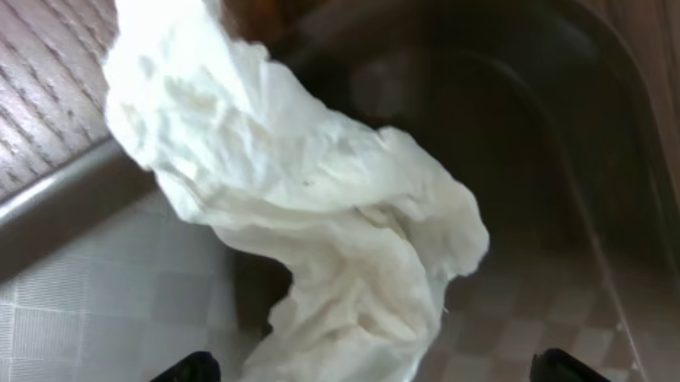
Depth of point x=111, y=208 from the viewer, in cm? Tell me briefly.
The distance from the camera to point x=111, y=208 is 9.8 centimetres.
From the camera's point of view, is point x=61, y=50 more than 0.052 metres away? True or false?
true
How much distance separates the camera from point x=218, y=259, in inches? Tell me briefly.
Point x=218, y=259 sits 4.1 inches from the camera.
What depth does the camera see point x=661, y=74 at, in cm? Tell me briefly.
From the viewpoint of this photo, point x=661, y=74 is 11.3 centimetres away.
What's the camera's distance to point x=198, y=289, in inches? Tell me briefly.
Looking through the camera, point x=198, y=289 is about 4.2 inches away.
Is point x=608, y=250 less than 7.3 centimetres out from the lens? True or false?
false
